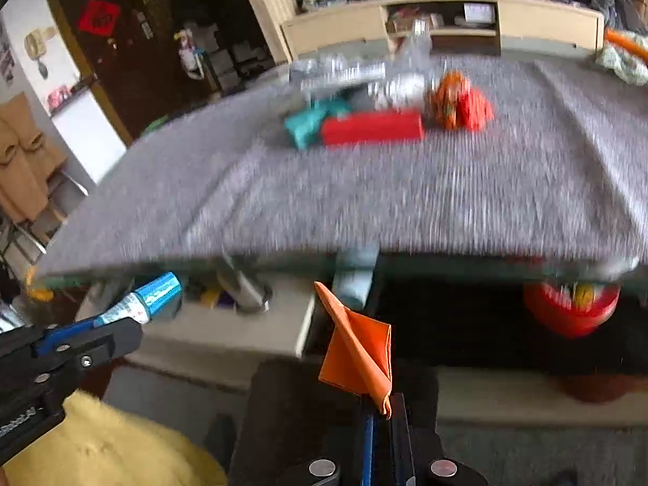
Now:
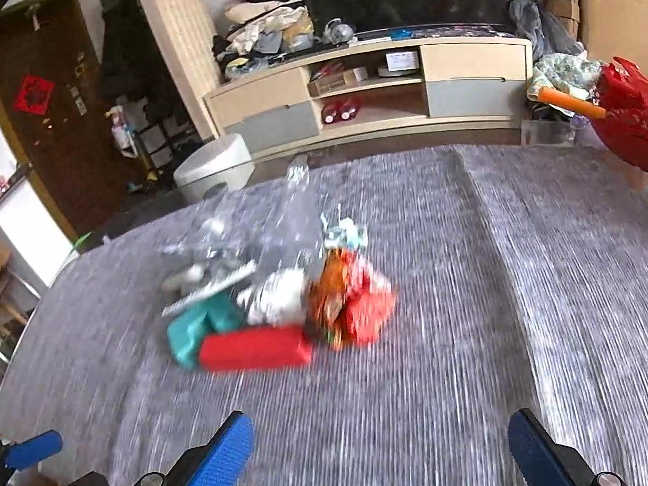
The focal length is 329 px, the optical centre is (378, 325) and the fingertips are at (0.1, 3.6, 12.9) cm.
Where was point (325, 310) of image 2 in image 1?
[447, 93]
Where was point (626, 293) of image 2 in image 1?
out of view
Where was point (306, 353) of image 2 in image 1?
[422, 128]
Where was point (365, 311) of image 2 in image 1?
[476, 104]
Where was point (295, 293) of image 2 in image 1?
[419, 88]
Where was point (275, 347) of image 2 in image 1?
[397, 120]
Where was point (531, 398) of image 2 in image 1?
[604, 178]
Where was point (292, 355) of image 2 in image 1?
[412, 125]
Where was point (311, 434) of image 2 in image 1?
[425, 171]
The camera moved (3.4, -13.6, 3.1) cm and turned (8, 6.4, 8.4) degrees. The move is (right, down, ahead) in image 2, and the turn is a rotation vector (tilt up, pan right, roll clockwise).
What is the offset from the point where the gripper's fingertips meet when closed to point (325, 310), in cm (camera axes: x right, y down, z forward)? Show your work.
Match in image 1: (447, 93)
Lens distortion: too large to triangulate
Estimated depth: about 18.3 cm
Right of the camera = (x - centre x) * depth / focal length = (325 - 378) * 18.3 / 329 = -2.9 cm
Down from the camera = (y - centre y) * depth / focal length = (310 - 325) * 18.3 / 329 = -0.8 cm
Offset = (right, down, depth) - fingertips = (-2.9, -0.8, 18.3) - (0.1, 3.6, 12.9) = (-3.0, -4.4, 5.4) cm
Would closing now pinch that exact spot? no
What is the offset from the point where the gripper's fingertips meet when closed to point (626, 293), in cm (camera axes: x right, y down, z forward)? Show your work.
Match in image 1: out of view, so can't triangulate
Estimated depth: about 19.3 cm
Right of the camera: about 18.6 cm
Down from the camera: about -2.4 cm
Offset = (right, down, depth) - fingertips = (18.6, -2.4, 19.3) - (0.1, 3.6, 12.9) = (18.5, -6.0, 6.4) cm
Would closing now pinch that exact spot? no
